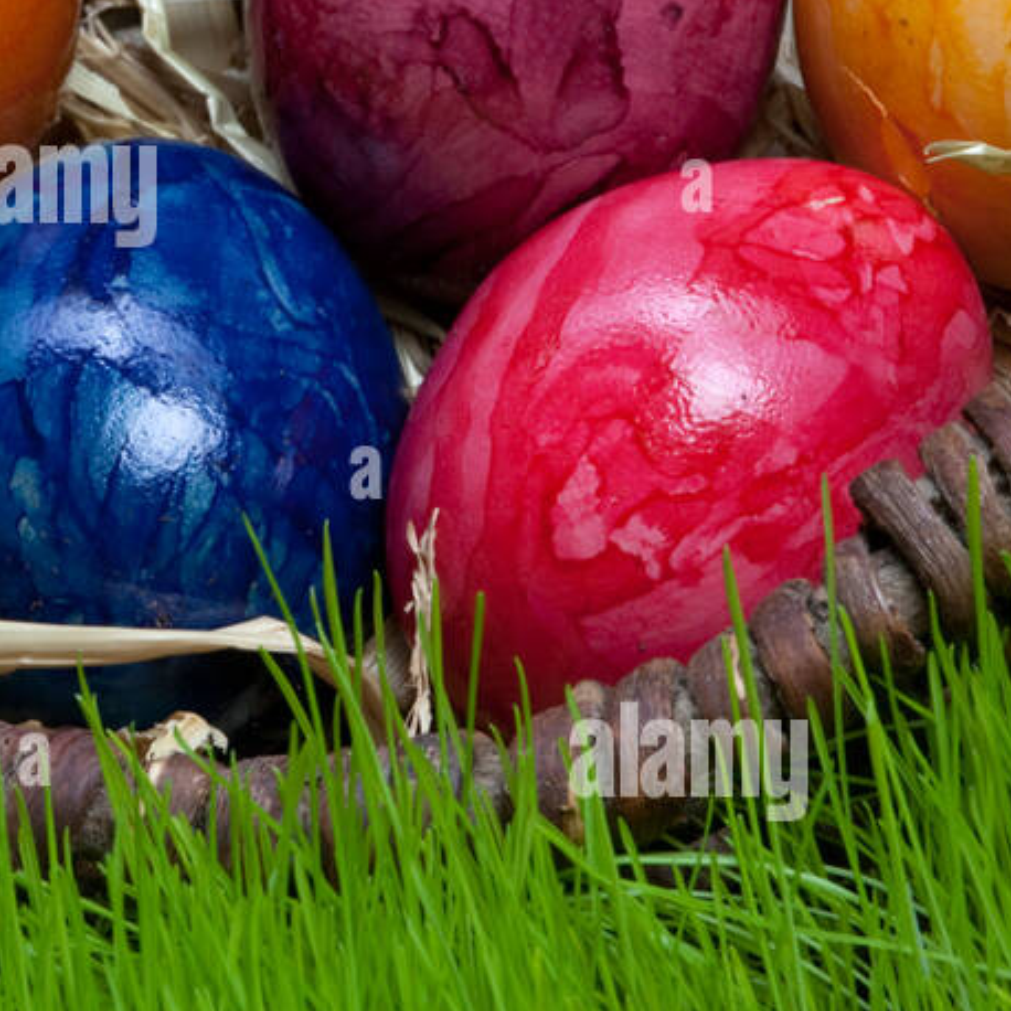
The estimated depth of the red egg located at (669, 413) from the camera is 32.1 centimetres.
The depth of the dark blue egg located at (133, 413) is 33.5 centimetres.
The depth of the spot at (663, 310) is 32.5 centimetres.
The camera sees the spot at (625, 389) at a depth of 32.3 centimetres.
